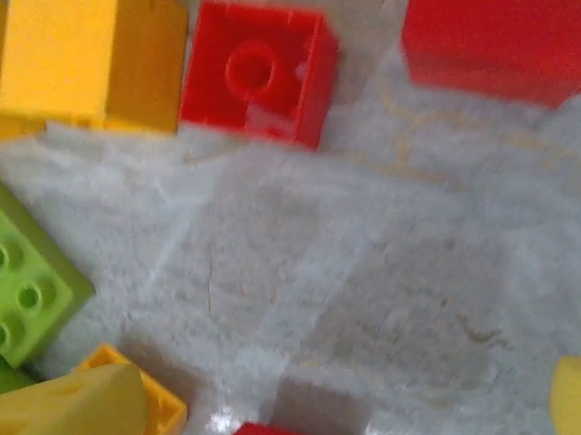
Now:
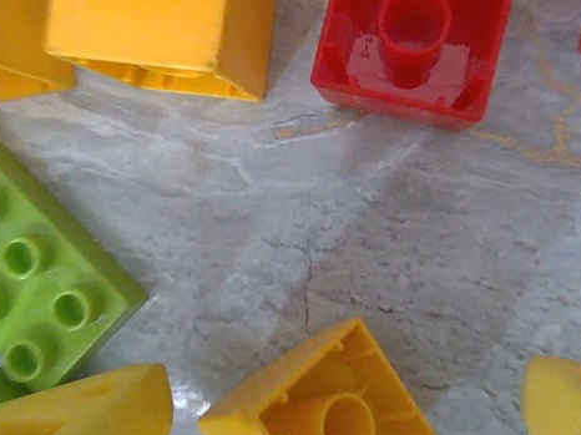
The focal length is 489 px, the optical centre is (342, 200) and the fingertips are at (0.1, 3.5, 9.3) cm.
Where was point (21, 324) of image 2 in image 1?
out of view
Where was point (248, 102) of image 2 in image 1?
[164, 137]
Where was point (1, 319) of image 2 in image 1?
out of view
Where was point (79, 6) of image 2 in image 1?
[19, 78]
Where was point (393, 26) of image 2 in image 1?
[236, 78]
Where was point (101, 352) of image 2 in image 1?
[61, 336]
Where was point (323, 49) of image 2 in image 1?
[186, 98]
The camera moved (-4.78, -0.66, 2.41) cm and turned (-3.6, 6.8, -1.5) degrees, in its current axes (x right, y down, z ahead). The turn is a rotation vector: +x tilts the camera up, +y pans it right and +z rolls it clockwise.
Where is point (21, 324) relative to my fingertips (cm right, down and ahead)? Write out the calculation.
Match in image 1: out of view, so can't triangulate
Depth ~ 10.9 cm
Right of the camera = (x - centre x) * depth / focal length = (21 - 342) * 10.9 / 489 = -7.2 cm
Down from the camera = (y - centre y) * depth / focal length = (324 - 200) * 10.9 / 489 = 2.8 cm
Offset = (right, down, depth) - fingertips = (-7.2, 2.8, 10.9) - (0.1, 3.5, 9.3) = (-7.3, -0.7, 1.6) cm
Between the fingers? no
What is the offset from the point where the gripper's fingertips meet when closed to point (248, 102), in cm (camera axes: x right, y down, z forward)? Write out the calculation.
Match in image 1: (164, 137)
Lens distortion: small
Corrected for the turn = (164, 137) rotated by (3.6, -6.8, 1.5) degrees = (95, 95)
Shift in x = 95 - 248 = -153 px
Pixels from centre = 95 - 342 = -247 px
Depth = (focal length * move right - pixels from centre * move ahead) / shift = (489 * (-4.78) - (-247) * 2.41) / (-153) = (-2337.42 - (-595.27)) / (-153) = -1742.15 / (-153) = 11.4 cm
Right of the camera = (x - centre x) * depth / focal length = (248 - 342) * 11.4 / 489 = -2.2 cm
Down from the camera = (y - centre y) * depth / focal length = (102 - 200) * 11.4 / 489 = -2.3 cm
Offset = (right, down, depth) - fingertips = (-2.2, -2.3, 11.4) - (0.1, 3.5, 9.3) = (-2.3, -5.8, 2.1) cm
Between the fingers? no
